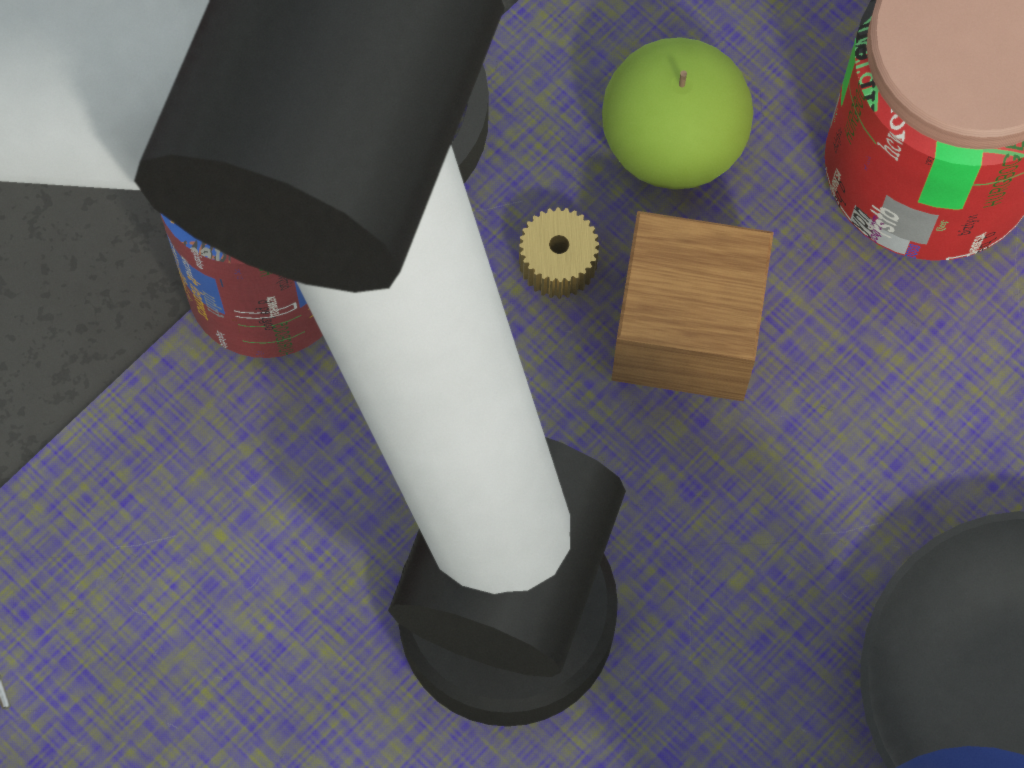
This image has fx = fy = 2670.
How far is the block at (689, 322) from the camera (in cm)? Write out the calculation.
Physical size ≈ 7.0 cm
Endpoints: (679, 390), (706, 221)
Size in pixels = √((706 − 679)² + (390 − 221)²) = 171 px
Depth = focal length × physical size ÷ size in pixels = 2670 × 7.0 ÷ 171 = 109.3 cm
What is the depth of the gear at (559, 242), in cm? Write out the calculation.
Physical size ≈ 3.6 cm
Endpoints: (559, 208), (559, 298)
Size in pixels = 298 − 208 = 90 px
Depth = focal length × physical size ÷ size in pixels = 2670 × 3.6 ÷ 90 = 106.8 cm
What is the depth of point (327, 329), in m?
0.691
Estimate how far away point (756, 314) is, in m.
1.017
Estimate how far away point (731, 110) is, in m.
1.048
